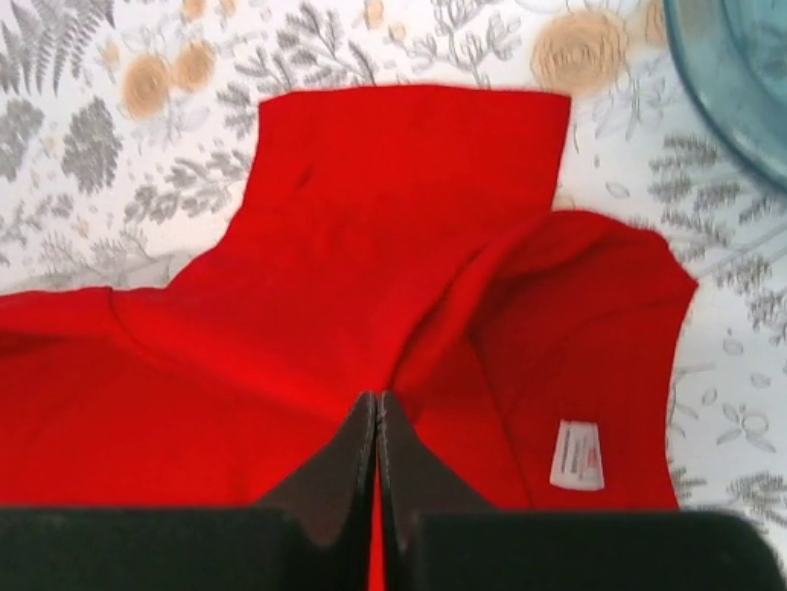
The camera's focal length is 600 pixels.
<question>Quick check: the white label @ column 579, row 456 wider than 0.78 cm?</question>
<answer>yes</answer>
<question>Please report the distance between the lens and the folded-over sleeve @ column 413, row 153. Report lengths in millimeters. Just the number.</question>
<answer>288</answer>
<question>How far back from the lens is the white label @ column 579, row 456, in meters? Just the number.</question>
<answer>0.240</answer>
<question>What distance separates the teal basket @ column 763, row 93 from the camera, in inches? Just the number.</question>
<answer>8.8</answer>
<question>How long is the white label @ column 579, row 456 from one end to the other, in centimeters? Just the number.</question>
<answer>2.7</answer>
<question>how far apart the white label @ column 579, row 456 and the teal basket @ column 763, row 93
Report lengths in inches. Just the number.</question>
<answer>6.1</answer>
